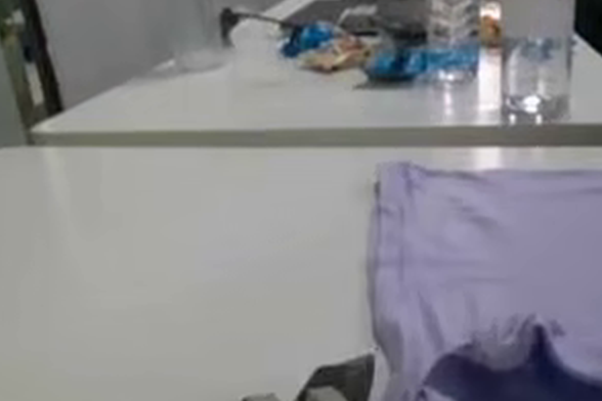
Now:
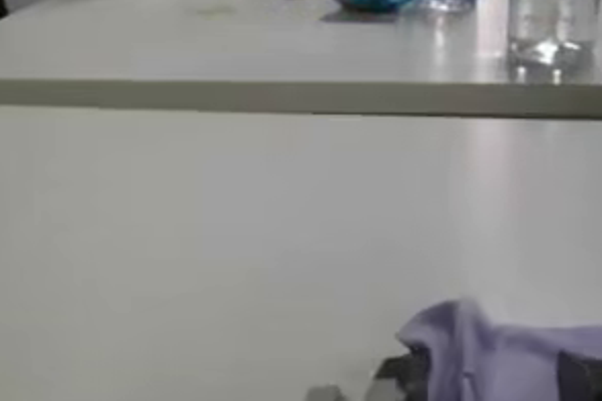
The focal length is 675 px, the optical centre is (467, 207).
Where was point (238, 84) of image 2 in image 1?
[294, 132]
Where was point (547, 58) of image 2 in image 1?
[532, 108]
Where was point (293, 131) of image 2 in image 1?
[340, 159]
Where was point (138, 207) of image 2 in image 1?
[235, 205]
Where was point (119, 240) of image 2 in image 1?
[226, 223]
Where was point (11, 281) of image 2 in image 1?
[157, 245]
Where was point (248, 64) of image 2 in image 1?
[300, 119]
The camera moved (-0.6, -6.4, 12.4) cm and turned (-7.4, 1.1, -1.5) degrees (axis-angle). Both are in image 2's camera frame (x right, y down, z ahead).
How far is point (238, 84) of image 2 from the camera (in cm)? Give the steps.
Match in image 1: (294, 132)
Lens distortion: small
Corrected for the turn = (294, 132) rotated by (7.4, -1.1, 1.5) degrees = (279, 36)
Disparity in y = 36 − 84 = -48 px
Pixels from centre = 36 − 207 = -171 px
Depth = (focal length × move down − pixels from centre × move ahead) / disparity = (675 × (-6.4) − (-171) × 12.4) / (-48) = (-4320 − (-2120.4)) / (-48) = -2199.6 / (-48) = 45.8 cm
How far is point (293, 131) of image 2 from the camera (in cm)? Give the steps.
Match in image 1: (340, 159)
Lens distortion: small
Corrected for the turn = (340, 159) rotated by (7.4, -1.1, 1.5) degrees = (327, 66)
Disparity in y = 66 − 131 = -65 px
Pixels from centre = 66 − 207 = -141 px
Depth = (focal length × move down − pixels from centre × move ahead) / disparity = (675 × (-6.4) − (-141) × 12.4) / (-65) = (-4320 − (-1748.4)) / (-65) = -2571.6 / (-65) = 39.6 cm
